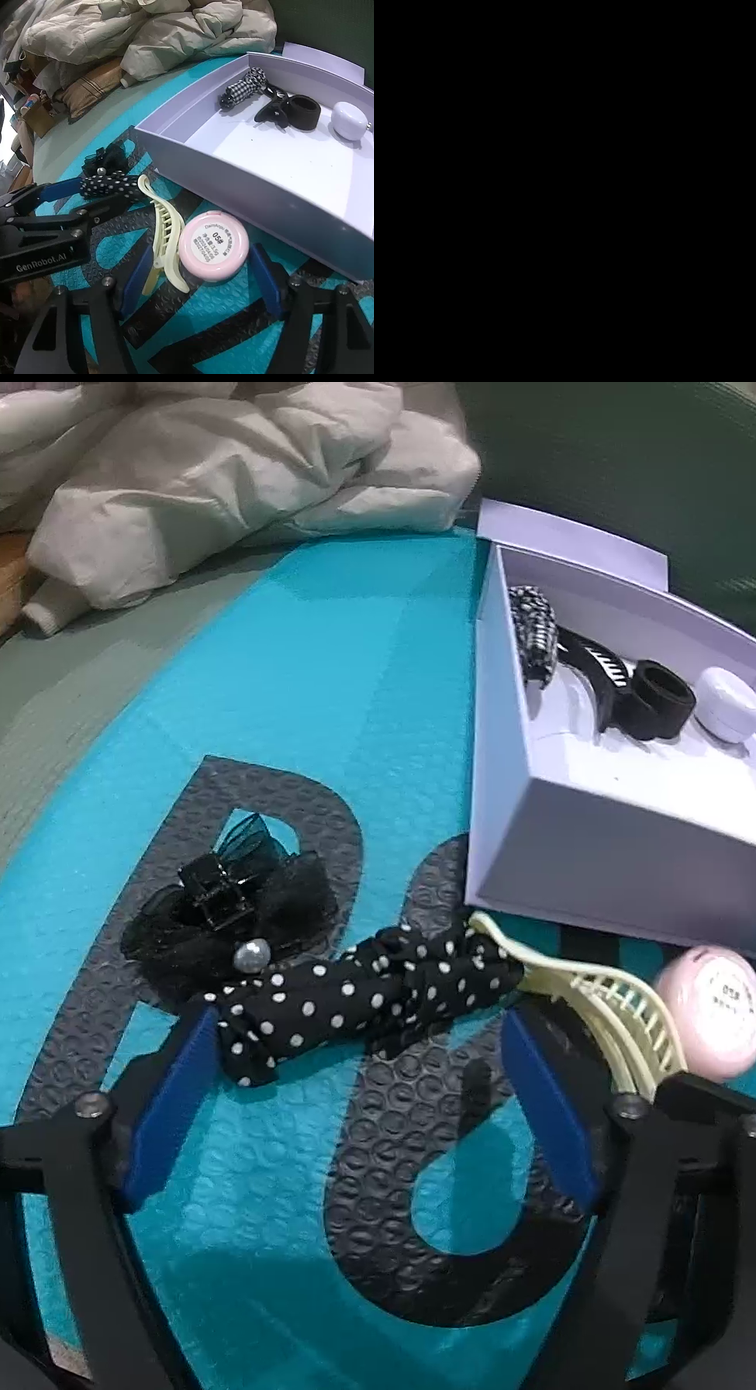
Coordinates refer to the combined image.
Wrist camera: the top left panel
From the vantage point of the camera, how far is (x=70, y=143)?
32.5 centimetres

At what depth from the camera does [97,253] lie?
0.154 metres

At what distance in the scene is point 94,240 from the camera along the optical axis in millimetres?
164

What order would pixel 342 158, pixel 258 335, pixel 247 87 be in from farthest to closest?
pixel 247 87 → pixel 342 158 → pixel 258 335

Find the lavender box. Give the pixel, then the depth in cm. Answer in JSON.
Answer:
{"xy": [260, 187], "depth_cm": 8.8}

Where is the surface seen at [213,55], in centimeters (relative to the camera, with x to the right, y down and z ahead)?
(5.7, -33.3, 35.2)

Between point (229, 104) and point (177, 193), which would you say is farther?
point (229, 104)

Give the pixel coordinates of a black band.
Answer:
[303, 112]

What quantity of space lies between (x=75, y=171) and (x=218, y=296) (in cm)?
26.4

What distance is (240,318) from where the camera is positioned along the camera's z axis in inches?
3.75

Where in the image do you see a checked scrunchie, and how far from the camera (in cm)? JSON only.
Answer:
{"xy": [242, 87], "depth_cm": 18.3}

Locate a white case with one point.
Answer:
(348, 120)

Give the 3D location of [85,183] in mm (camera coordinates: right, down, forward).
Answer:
(-115, -6, 177)

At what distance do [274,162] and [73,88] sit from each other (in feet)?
1.850

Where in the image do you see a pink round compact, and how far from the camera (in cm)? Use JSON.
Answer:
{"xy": [213, 248], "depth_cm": 10.9}

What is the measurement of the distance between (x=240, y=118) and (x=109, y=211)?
175mm

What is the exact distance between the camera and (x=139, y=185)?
157mm

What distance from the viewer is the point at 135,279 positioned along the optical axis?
0.081 metres

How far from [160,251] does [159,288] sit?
0.035 meters

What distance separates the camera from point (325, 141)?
0.149m

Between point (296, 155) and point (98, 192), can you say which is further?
point (98, 192)

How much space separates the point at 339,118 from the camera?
13.2cm
